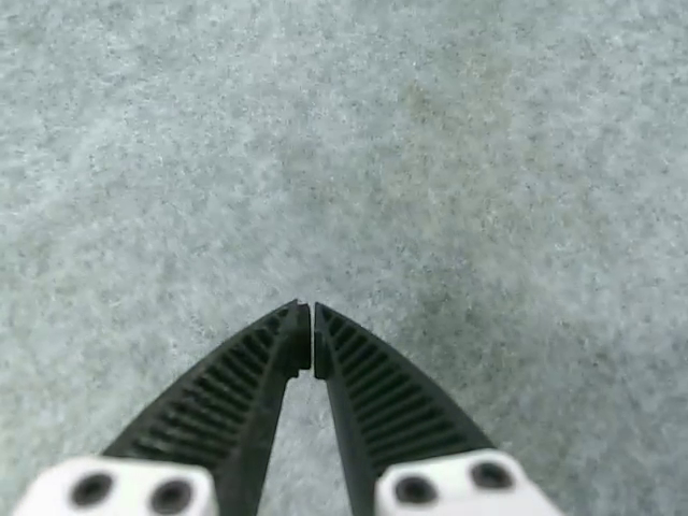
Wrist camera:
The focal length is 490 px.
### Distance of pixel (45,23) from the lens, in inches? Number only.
7.1

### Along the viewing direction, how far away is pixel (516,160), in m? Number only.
0.161

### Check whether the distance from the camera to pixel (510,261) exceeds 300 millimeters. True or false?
False.

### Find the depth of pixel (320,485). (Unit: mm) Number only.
152

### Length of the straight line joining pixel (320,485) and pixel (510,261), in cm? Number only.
9.2

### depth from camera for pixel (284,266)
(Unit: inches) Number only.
6.4

